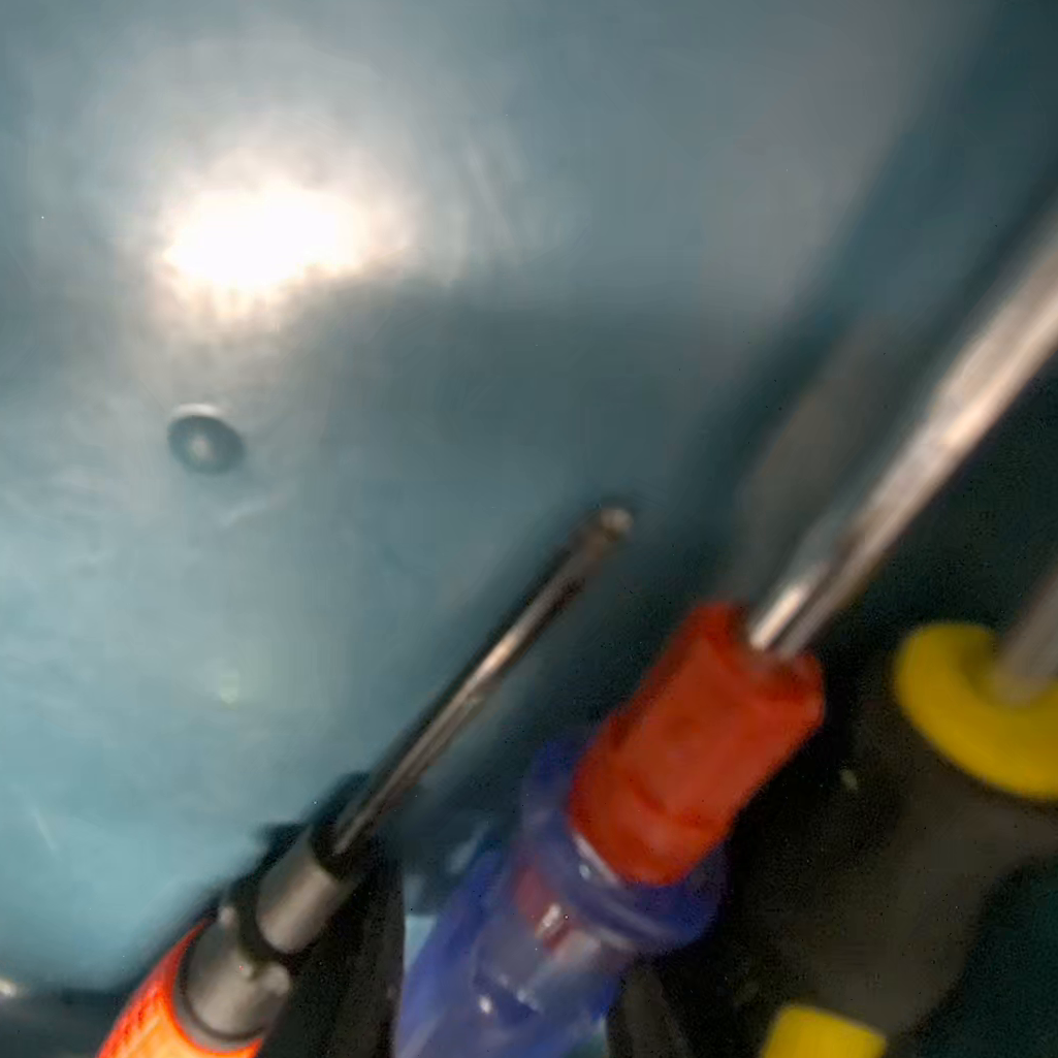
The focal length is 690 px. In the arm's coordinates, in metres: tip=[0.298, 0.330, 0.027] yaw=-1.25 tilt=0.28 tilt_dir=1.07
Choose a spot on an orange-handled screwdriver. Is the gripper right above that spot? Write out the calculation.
Orange-handled screwdriver: pixel (165, 1040)
Spot straight below the gripper: (512, 906)
Gap right in the picture ≈ -0.044 m
Gap up in the picture ≈ -0.014 m
Picture right, in the arm's axes = (cos(yaw), sin(yaw)) = (cos(-1.25), sin(-1.25)) = (0.315, -0.949)
Picture up, in the arm's axes = (-sin(yaw), cos(yaw)) = (0.949, 0.315)
Move = gap right × picture right + gap up × picture up = -0.044 × (0.315, -0.949) + (-0.014) × (0.949, 0.315) = (-0.027, 0.037) m
New position = tip + move = (0.298, 0.330) + (-0.027, 0.037) = (0.271, 0.367) m
Length of the move = √((-0.027)² + 0.037²) = 0.046 m
Lined up (within 0.02 m)? 0.046 ≥ 0.02, so no
